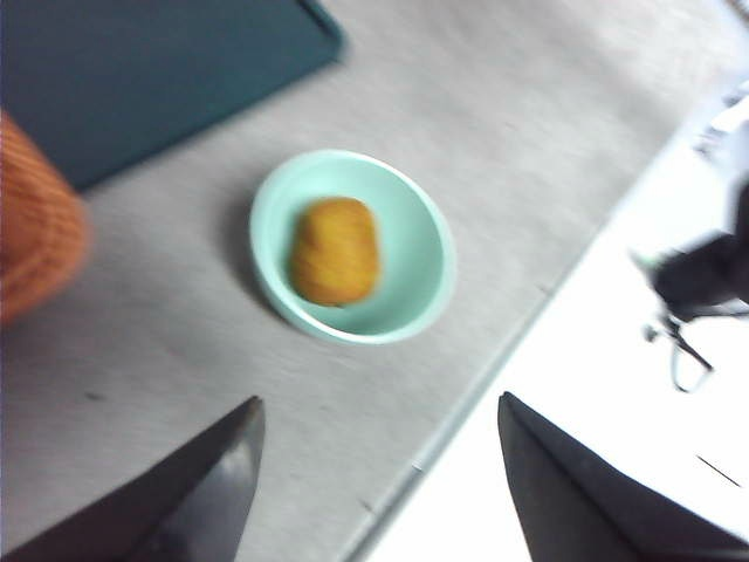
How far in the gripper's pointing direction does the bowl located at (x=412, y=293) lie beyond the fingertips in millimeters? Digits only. 210
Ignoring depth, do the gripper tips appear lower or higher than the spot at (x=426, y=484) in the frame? Higher.
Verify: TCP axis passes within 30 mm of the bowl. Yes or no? No.
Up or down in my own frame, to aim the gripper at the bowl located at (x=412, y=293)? down
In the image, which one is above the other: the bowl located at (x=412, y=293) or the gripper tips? The bowl located at (x=412, y=293).
